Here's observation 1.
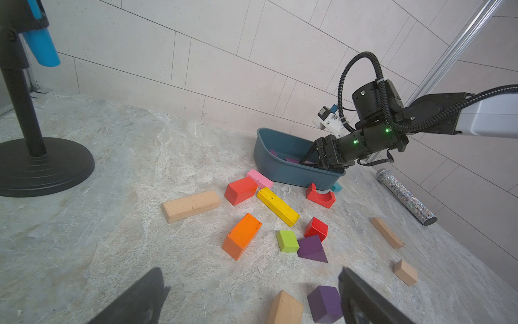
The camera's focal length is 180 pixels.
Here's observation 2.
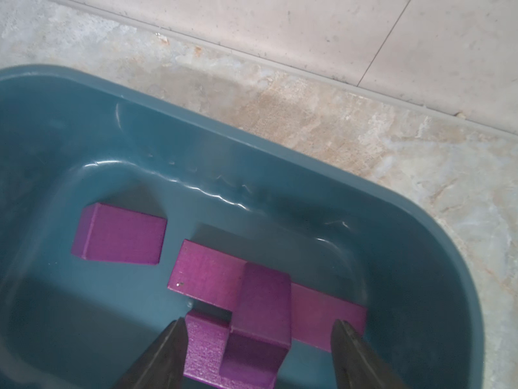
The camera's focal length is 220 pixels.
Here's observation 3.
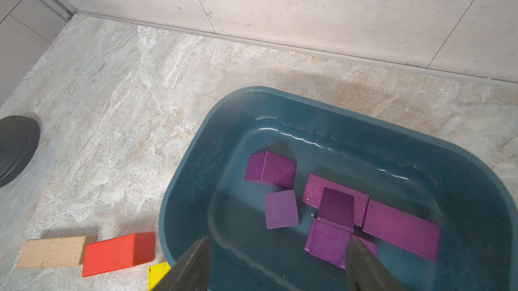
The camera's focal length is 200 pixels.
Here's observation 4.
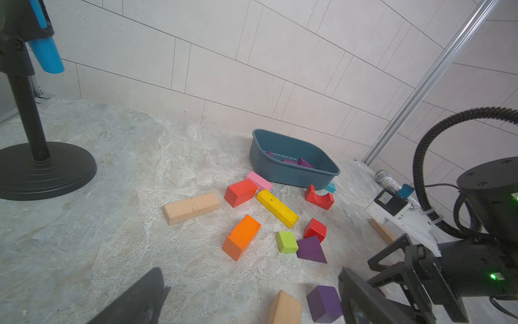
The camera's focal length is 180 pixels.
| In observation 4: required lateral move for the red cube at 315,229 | right |
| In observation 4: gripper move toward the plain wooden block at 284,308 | right by 3.9 cm; down by 15.4 cm; forward by 6.1 cm |
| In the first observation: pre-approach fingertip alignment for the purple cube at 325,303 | right by 9.4 cm; down by 16.4 cm |
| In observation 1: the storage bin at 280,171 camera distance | 45.3 cm |
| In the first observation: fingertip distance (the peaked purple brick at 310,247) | 25.7 cm |
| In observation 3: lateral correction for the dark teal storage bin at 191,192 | left |
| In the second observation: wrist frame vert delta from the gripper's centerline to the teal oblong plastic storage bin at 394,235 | up by 2.4 cm |
